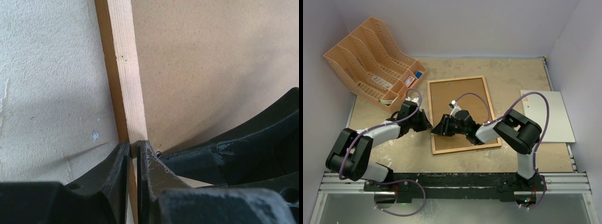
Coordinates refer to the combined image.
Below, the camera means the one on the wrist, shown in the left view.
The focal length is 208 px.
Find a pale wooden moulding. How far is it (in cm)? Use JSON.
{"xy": [124, 64], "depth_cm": 12.9}
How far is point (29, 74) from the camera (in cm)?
11.8
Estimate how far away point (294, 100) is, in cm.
14.7
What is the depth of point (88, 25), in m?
0.128
